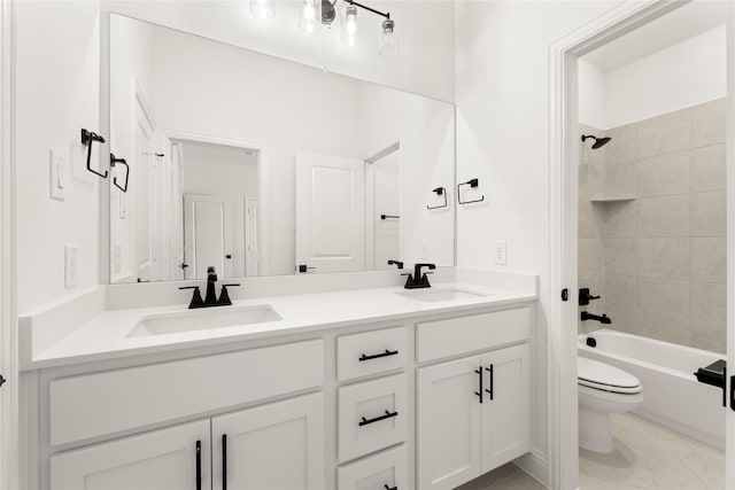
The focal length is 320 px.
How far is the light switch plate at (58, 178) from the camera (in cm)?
84.0
